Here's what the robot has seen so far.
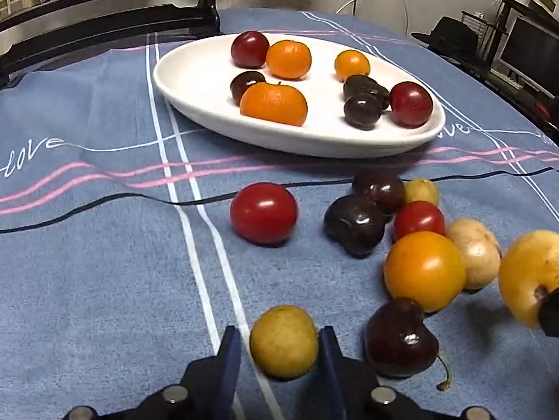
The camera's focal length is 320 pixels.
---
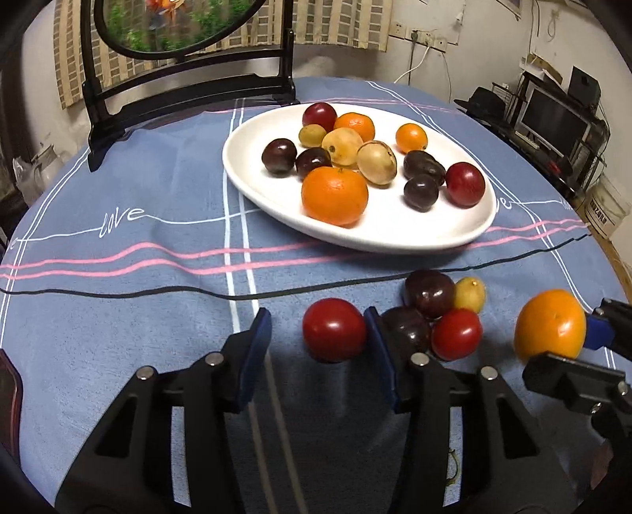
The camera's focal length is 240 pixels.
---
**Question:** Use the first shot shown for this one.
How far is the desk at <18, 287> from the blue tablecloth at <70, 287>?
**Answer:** 3.4 cm

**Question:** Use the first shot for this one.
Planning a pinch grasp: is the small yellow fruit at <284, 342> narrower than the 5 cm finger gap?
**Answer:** Yes

